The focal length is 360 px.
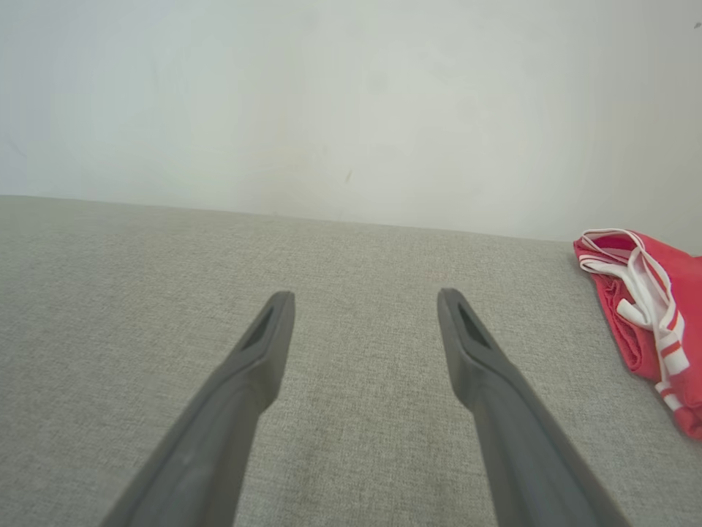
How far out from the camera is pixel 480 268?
293 mm

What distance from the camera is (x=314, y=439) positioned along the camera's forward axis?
0.533ft

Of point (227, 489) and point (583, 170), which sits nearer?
point (227, 489)

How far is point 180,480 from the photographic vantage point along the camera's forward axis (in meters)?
0.06

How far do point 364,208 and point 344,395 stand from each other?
1.279 feet

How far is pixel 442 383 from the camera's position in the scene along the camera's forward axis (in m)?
0.19

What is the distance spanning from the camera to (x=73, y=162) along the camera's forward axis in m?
0.62

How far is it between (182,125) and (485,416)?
1.927 ft

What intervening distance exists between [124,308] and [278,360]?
19.6 centimetres

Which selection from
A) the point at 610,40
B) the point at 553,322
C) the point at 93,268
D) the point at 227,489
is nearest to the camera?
the point at 227,489

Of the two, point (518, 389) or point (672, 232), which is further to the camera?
point (672, 232)

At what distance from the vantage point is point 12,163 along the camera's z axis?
642mm

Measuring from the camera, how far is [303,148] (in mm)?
521

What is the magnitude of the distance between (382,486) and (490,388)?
3.89 inches

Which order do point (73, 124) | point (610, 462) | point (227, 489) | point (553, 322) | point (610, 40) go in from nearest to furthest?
point (227, 489) < point (610, 462) < point (553, 322) < point (610, 40) < point (73, 124)

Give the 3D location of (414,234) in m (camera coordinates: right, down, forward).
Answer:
(0.064, -0.029, 0.353)

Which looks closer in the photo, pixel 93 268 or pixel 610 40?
pixel 93 268

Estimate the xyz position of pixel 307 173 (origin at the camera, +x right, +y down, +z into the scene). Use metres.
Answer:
(-0.061, -0.130, 0.536)

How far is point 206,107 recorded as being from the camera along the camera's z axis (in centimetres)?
52.4

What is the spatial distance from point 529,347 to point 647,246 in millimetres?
139

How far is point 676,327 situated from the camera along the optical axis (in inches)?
7.30

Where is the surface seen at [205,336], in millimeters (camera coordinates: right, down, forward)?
(-86, 43, 218)
